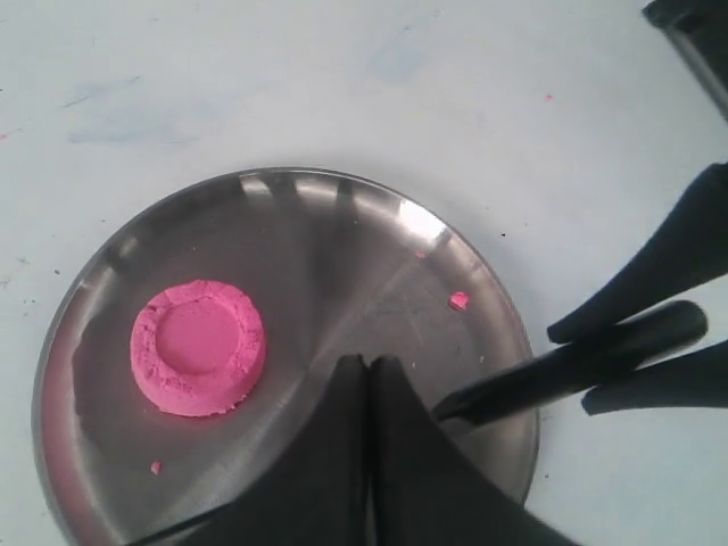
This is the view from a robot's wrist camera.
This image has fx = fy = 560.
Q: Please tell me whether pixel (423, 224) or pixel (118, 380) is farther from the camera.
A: Pixel (423, 224) is more distant.
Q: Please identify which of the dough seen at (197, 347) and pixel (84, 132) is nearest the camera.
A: The closer one is the dough seen at (197, 347).
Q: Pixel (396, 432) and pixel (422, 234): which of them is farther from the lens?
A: Pixel (422, 234), I'd say.
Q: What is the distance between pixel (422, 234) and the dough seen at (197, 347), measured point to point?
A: About 6.4 inches.
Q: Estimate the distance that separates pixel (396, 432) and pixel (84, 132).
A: My estimate is 14.1 inches.
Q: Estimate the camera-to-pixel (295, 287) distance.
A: Looks like 13.4 inches.
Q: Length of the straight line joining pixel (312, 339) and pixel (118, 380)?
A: approx 4.1 inches
